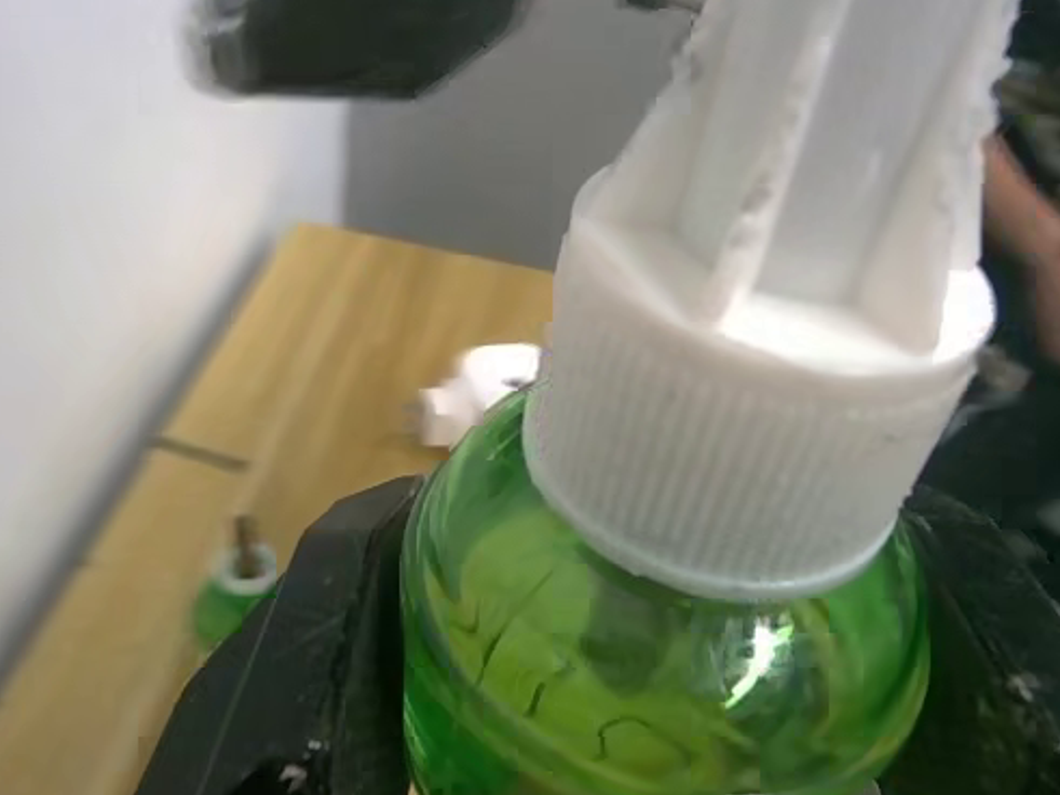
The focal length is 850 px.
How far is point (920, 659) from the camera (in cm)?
6.6
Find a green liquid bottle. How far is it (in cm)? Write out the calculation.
Pixel: (635, 750)
Edges: (404, 608), (870, 779)
Apparent span = sqrt((870 - 404)**2 + (779 - 608)**2) = 496 px
Real span ~ 3.8 cm
Depth = focal length * real span / apparent span = 850 * 3.8 / 496 = 6.5 cm
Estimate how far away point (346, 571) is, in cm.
6.9
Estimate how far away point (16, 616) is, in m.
0.30
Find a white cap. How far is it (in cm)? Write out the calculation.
Pixel: (776, 305)
Edges: (583, 189), (980, 274)
Apparent span = sqrt((980 - 583)**2 + (274 - 189)**2) = 406 px
Real span ~ 2.6 cm
Depth = focal length * real span / apparent span = 850 * 2.6 / 406 = 5.4 cm
